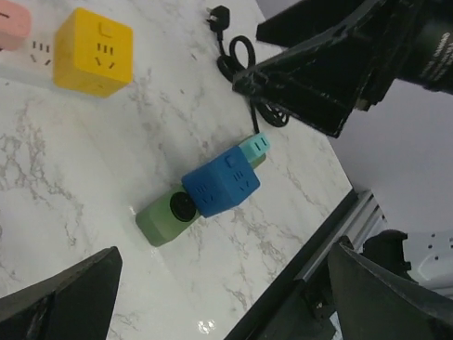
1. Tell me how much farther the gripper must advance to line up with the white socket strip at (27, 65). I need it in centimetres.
The white socket strip at (27, 65): 25.7 centimetres.
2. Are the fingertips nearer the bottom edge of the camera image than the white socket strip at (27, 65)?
Yes.
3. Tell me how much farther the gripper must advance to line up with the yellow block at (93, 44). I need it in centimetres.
The yellow block at (93, 44): 25.5 centimetres.
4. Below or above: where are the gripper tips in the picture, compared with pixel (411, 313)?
The gripper tips appear above pixel (411, 313) in the picture.
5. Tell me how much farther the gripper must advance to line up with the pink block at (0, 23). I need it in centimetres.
The pink block at (0, 23): 23.2 centimetres.
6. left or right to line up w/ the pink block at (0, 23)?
left
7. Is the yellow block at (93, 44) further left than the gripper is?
Yes
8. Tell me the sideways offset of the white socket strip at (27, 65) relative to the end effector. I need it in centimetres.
Around 19.7 centimetres to the left.
